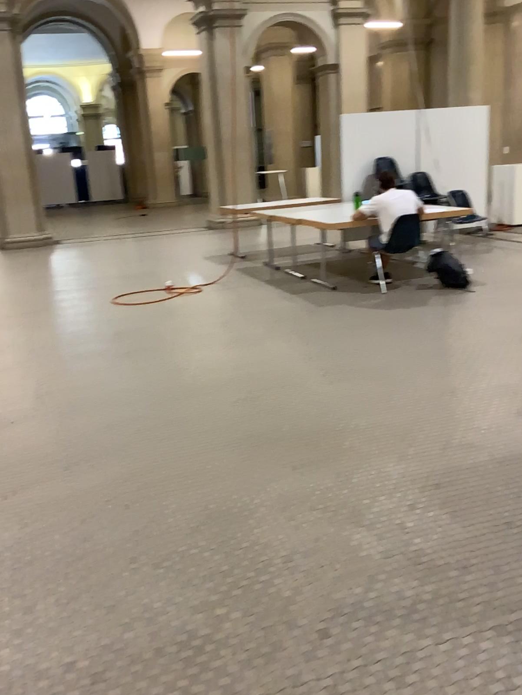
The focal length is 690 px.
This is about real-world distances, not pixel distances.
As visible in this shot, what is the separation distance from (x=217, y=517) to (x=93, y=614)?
73 centimetres

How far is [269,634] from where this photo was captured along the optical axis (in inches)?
89.1

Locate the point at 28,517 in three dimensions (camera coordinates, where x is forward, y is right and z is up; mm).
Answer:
(3093, -1039, -762)

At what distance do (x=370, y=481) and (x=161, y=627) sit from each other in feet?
4.19

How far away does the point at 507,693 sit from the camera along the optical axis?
1982mm

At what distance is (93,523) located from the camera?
3.01m

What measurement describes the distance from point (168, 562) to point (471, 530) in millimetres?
1196

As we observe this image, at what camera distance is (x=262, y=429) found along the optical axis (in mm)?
3891

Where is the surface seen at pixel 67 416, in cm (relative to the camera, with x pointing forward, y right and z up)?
(424, -119, -43)

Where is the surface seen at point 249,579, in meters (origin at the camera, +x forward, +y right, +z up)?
(2.55, -0.04, -0.85)

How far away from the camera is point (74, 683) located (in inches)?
82.7

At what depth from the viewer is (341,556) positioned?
8.73 feet

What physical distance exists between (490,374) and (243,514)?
222 centimetres

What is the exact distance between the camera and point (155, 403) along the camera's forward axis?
4.37m

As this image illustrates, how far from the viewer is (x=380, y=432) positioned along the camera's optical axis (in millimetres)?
3772

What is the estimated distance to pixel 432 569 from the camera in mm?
2550
